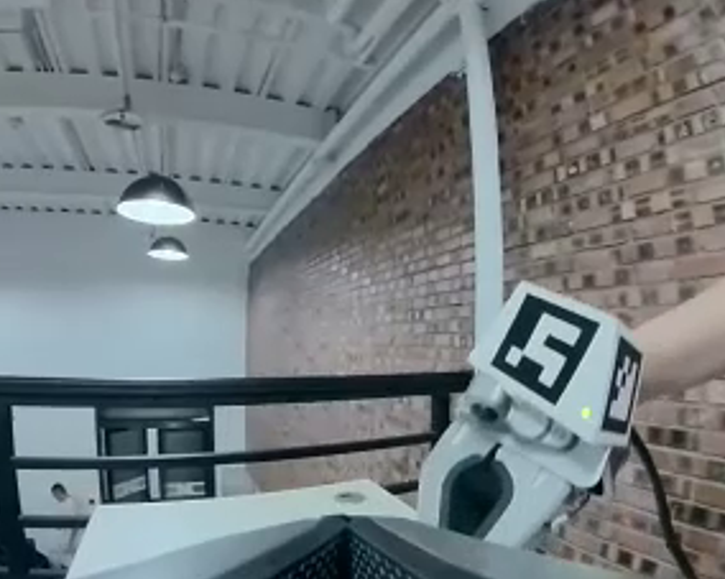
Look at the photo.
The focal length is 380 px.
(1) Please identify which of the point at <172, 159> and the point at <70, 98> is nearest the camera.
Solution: The point at <70, 98>.
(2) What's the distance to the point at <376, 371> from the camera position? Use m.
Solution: 2.23 m.
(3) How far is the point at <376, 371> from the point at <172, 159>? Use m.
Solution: 3.44 m.
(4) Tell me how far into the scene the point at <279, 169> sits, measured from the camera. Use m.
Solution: 4.42 m.
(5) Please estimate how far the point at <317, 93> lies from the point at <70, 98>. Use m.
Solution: 1.89 m.
